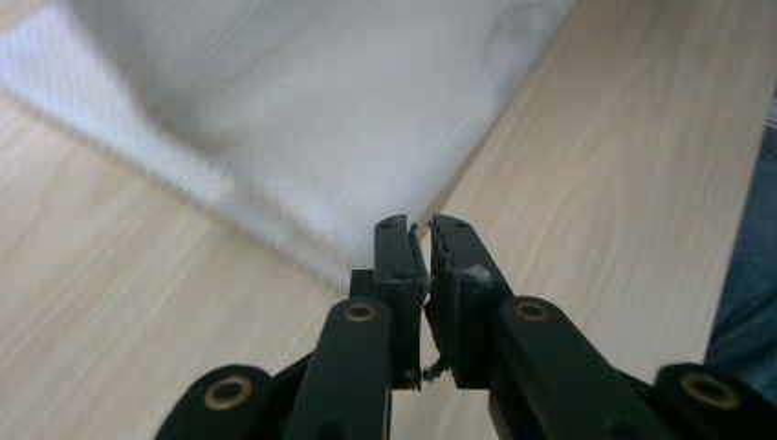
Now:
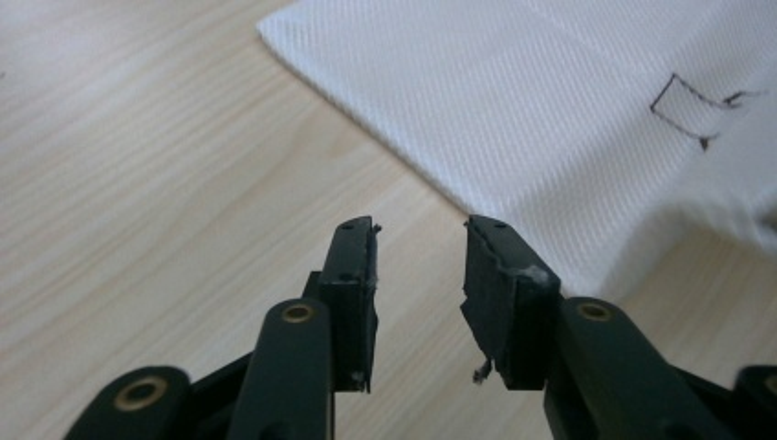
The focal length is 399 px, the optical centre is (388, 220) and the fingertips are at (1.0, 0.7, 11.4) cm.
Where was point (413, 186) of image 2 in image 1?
[192, 221]
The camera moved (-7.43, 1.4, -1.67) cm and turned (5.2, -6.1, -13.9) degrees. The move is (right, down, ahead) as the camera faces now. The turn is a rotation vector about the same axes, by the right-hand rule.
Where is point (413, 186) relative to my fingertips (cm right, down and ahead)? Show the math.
Match in image 1: (192, 221)
Lens distortion: small
With the camera's turn undone = (192, 221) rotated by (-5.2, 6.1, 13.9) degrees = (243, 216)
Disparity in x = 243 - 413 = -170 px
Pixels from centre = 243 - 388 = -145 px
Depth = (focal length * move right - pixels from centre * move ahead) / disparity = (399 * (-7.43) - (-145) * (-1.67)) / (-170) = (-2964.57 - 242.15) / (-170) = -3206.72 / (-170) = 18.9 cm
Right of the camera = (x - centre x) * depth / focal length = (413 - 388) * 18.9 / 399 = 1.2 cm
Down from the camera = (y - centre y) * depth / focal length = (186 - 220) * 18.9 / 399 = -1.6 cm
Offset = (right, down, depth) - fingertips = (1.2, -1.6, 18.9) - (1.0, 0.7, 11.4) = (0.2, -2.3, 7.5) cm
Between the fingers? no
